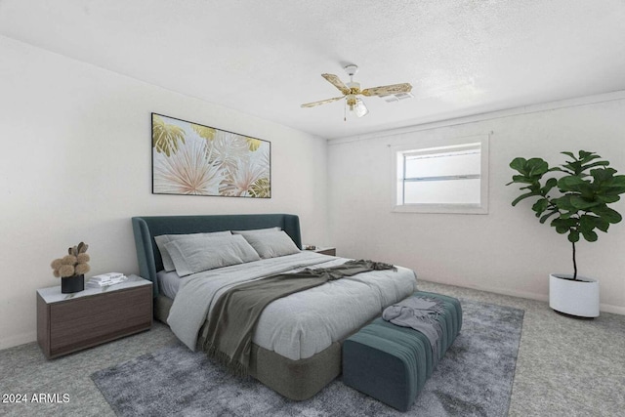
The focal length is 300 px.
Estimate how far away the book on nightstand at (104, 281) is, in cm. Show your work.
Edges: (86, 284), (126, 276)
Real span ≈ 38.5 cm
Apparent span = √((126 − 86)² + (284 − 276)²) = 41 px
Distance = focal length × real span / apparent span = 300 × 38.5 / 41 = 281.7 cm
